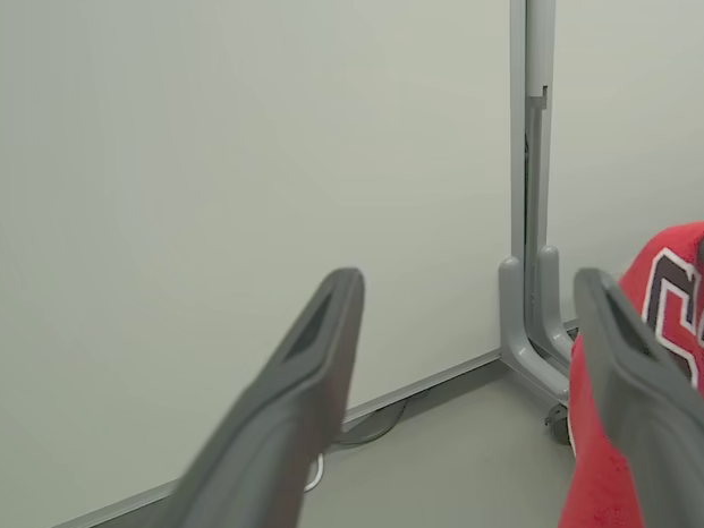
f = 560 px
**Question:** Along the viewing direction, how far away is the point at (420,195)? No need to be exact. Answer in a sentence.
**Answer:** I'd estimate 75 centimeters.

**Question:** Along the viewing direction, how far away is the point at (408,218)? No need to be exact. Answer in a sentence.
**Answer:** I'd estimate 75 centimeters.

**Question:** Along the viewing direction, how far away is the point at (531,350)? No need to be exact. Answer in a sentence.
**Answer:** I'd estimate 88 centimeters.

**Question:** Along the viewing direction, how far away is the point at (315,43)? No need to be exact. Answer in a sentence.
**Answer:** I'd estimate 63 centimeters.

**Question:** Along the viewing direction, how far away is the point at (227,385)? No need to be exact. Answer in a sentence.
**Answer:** I'd estimate 74 centimeters.

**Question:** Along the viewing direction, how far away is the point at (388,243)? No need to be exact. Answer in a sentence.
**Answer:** I'd estimate 75 centimeters.

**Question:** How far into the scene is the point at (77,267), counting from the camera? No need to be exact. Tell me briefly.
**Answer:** Roughly 64 centimeters from the viewpoint.

